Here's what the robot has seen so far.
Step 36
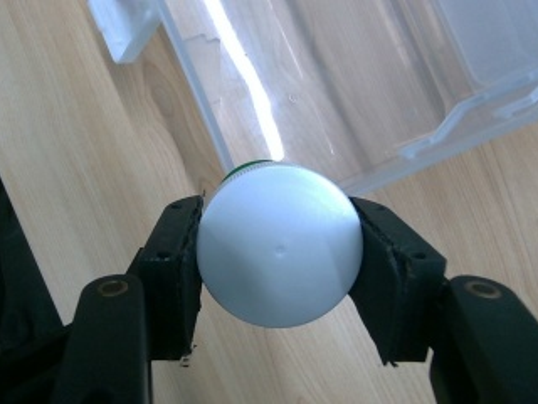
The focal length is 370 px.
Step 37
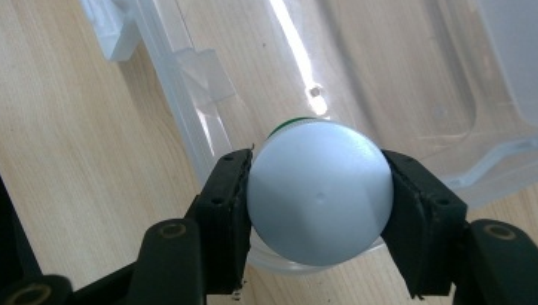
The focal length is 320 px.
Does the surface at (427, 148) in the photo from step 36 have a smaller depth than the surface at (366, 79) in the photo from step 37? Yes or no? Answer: No.
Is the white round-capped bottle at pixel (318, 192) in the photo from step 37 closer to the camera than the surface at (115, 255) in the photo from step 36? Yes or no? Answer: Yes.
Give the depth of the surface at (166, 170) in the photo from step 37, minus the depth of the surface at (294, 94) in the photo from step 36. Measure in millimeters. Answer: -51
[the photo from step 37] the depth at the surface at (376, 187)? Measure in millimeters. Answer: 85
